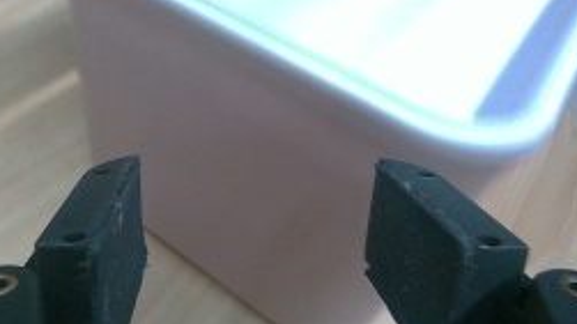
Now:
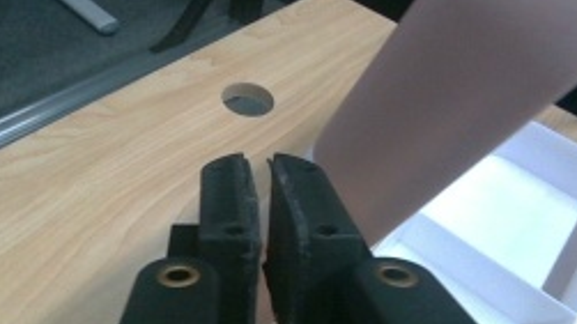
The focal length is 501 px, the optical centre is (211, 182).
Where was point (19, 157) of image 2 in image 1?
out of view
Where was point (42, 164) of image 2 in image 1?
out of view
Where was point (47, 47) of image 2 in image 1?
out of view
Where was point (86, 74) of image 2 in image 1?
hidden
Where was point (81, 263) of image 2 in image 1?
out of view
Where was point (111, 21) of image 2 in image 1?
out of view
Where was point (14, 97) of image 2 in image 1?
out of view
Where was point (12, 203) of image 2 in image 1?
out of view
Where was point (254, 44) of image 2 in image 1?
out of view
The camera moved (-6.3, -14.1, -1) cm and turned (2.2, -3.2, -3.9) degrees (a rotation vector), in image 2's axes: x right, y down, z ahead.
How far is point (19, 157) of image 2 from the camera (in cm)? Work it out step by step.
Same point in image 1: out of view, so can't triangulate
Estimated depth ≈ 39.4 cm
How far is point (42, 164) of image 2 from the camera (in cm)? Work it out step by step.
Same point in image 1: out of view, so can't triangulate
Estimated depth ≈ 39.2 cm
